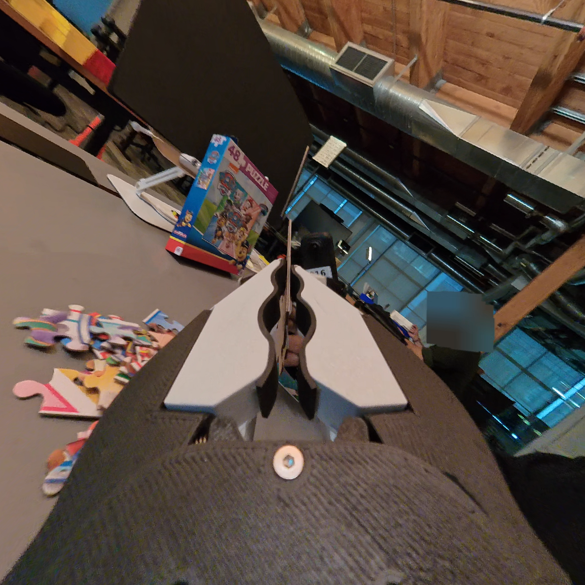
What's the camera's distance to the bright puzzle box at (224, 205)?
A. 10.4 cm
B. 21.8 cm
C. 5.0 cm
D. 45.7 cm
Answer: D. 45.7 cm
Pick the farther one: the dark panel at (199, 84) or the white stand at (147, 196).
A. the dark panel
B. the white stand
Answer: B. the white stand
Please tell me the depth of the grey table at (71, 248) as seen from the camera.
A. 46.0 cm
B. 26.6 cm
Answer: B. 26.6 cm
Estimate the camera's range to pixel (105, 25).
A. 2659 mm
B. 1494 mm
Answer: B. 1494 mm
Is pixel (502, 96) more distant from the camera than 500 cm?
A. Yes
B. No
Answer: B. No
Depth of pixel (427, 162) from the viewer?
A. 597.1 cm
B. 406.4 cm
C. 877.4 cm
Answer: B. 406.4 cm
